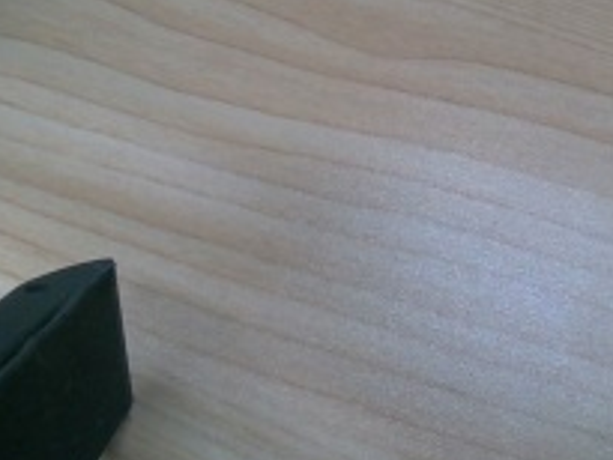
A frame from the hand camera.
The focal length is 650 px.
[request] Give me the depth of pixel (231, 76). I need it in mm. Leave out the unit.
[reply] 153
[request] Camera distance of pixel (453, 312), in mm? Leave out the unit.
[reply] 123
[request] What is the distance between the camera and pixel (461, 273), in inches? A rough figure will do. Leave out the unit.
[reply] 5
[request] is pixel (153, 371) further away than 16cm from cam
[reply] No.
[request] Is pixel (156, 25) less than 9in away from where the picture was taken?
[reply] Yes.
